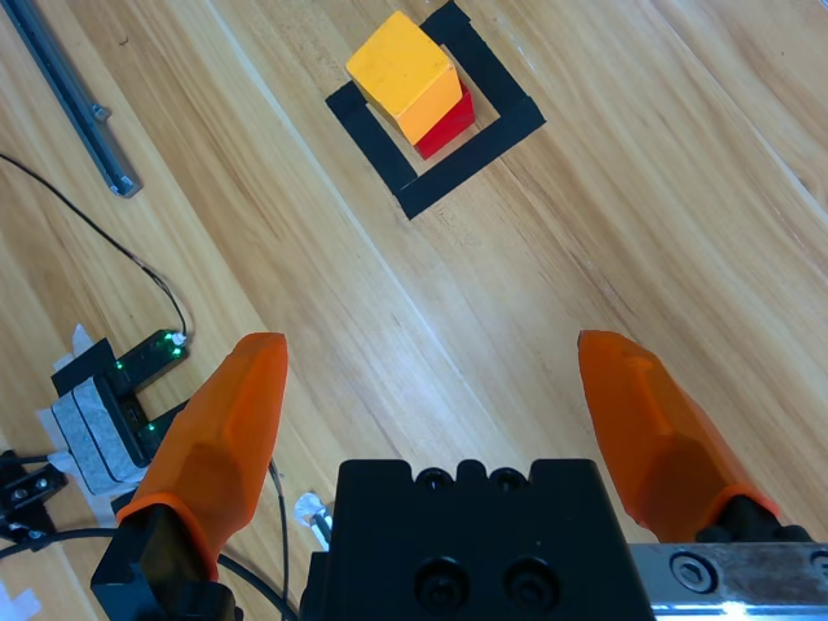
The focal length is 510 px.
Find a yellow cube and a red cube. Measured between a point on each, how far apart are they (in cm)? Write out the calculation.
Yellow cube: pixel (401, 70), depth ~ 24.2 cm
Red cube: pixel (458, 119), depth ~ 29.6 cm
Difference across the image ~ 3.2 cm
Depth difference = 29.6 - 24.2 = 5.4 cm
Distance = sqrt(difference across the image**2 + depth difference**2) = sqrt(3.2**2 + 5.4**2) = 6.3 cm
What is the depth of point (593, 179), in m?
0.300
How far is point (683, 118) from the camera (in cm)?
29.0
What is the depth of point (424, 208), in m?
0.320
